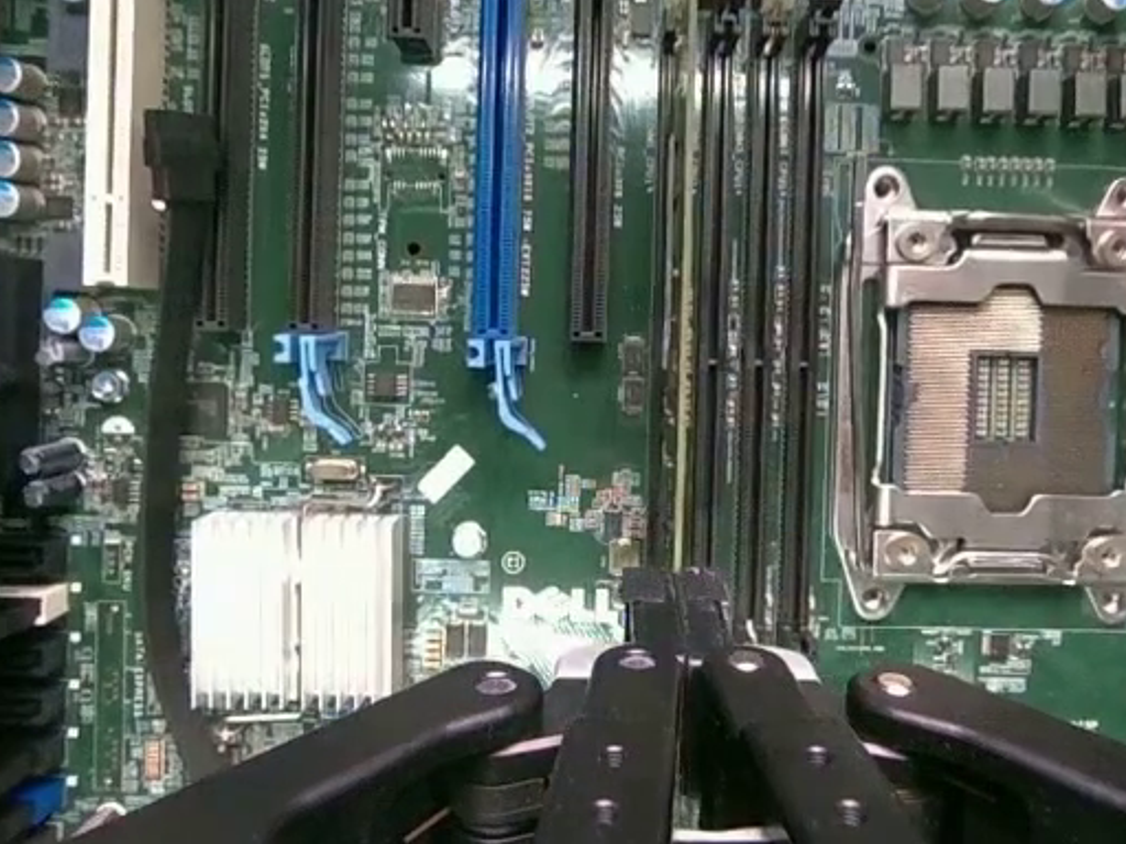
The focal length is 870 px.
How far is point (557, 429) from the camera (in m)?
0.20
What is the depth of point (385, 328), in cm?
19.7
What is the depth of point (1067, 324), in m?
0.20
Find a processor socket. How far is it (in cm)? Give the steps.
Position in the image: (1001, 337)
Endpoints: (998, 583), (1004, 214)
Apparent span = √((1004 - 998)² + (583 - 214)²) = 369 px
Real span ≈ 8.4 cm
Distance = focal length × real span / apparent span = 870 × 8.4 / 369 = 19.8 cm
